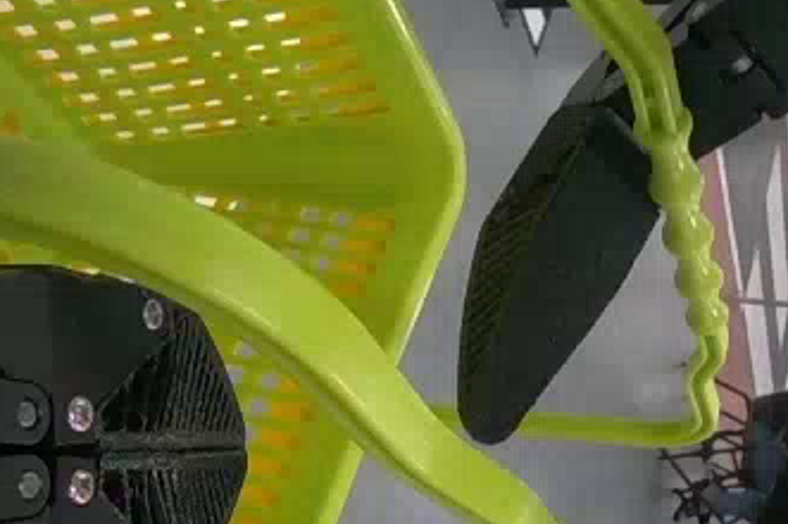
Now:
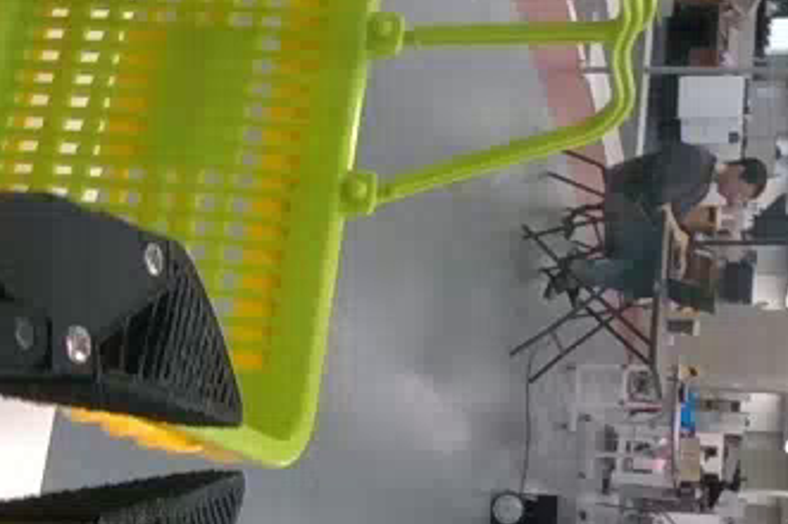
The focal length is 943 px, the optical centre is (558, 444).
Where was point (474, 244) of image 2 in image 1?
[607, 462]
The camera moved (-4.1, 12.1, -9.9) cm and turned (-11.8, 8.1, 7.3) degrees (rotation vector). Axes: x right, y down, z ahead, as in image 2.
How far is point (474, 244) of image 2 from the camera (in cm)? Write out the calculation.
Same point in image 1: (607, 462)
Lens distortion: small
Without the rotation = (607, 462) rotated by (11.8, -8.1, -7.3) degrees = (462, 268)
Disparity in y = 268 - 244 = 24 px
Pixels from centre = 268 - 444 = -176 px
Depth = (focal length * move down - pixels from centre * move ahead) / disparity = (943 * 12.1 - (-176) * (-9.9)) / 24 = (11410.3 - 1742.4) / 24 = 9667.9 / 24 = 402.8 cm
